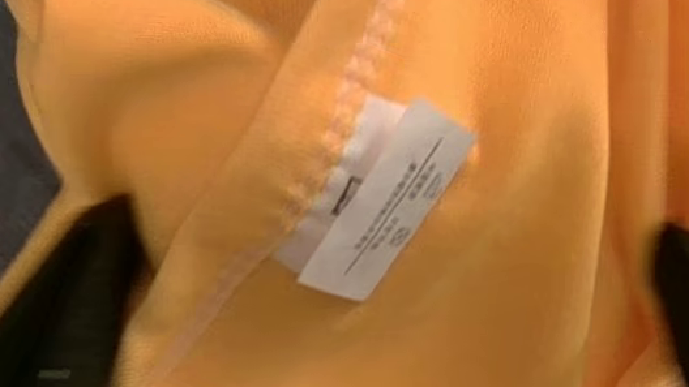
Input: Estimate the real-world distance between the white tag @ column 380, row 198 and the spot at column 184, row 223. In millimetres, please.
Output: 24 mm
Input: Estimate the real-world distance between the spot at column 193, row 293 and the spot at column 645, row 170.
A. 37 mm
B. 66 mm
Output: B. 66 mm
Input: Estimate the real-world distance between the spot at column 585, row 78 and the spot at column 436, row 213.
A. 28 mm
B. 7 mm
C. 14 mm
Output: A. 28 mm
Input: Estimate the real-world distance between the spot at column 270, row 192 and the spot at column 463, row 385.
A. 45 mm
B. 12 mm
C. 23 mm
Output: A. 45 mm
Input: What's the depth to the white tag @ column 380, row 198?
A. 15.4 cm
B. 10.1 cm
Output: B. 10.1 cm
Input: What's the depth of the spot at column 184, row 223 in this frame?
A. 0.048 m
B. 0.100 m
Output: B. 0.100 m
